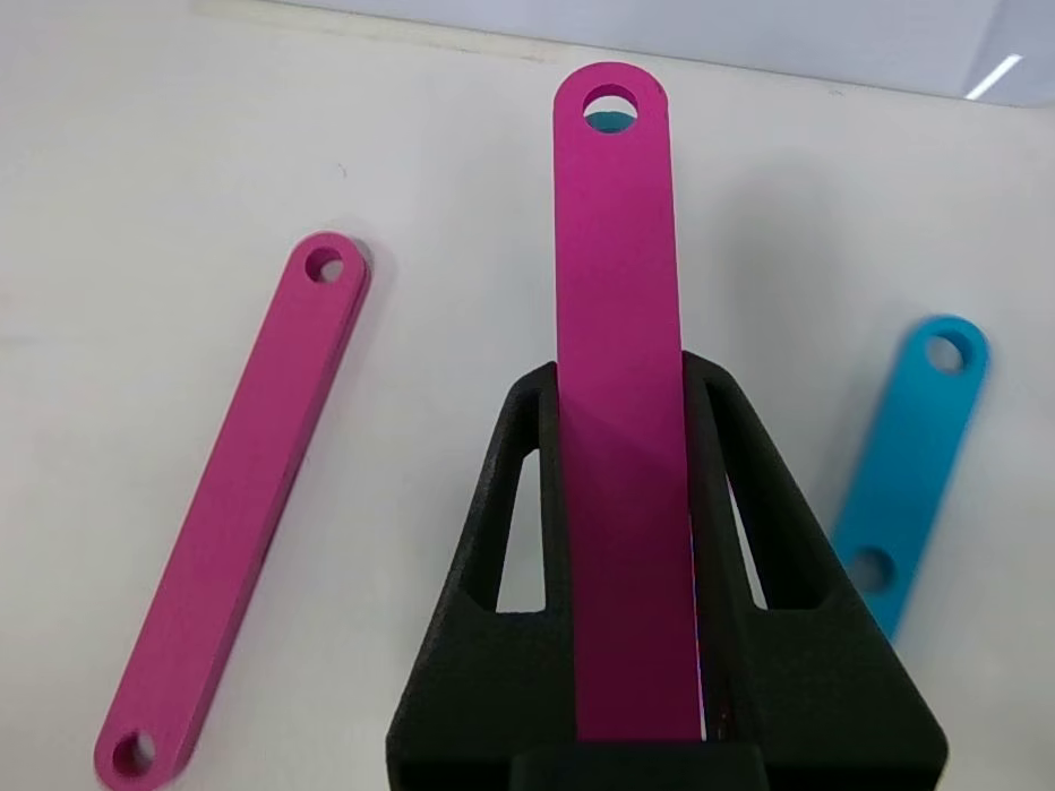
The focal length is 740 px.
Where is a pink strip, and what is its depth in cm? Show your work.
Location: (618, 340)
Opposite edges: (560, 406), (684, 399)
Apparent span = √((684 − 560)² + (406 − 399)²) = 124 px
Actual span ≈ 2.0 cm
Distance from the camera = focal length × actual span ÷ apparent span = 740 × 2.0 ÷ 124 = 11.9 cm
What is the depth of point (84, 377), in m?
0.177
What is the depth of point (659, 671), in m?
0.113
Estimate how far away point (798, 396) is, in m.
0.167
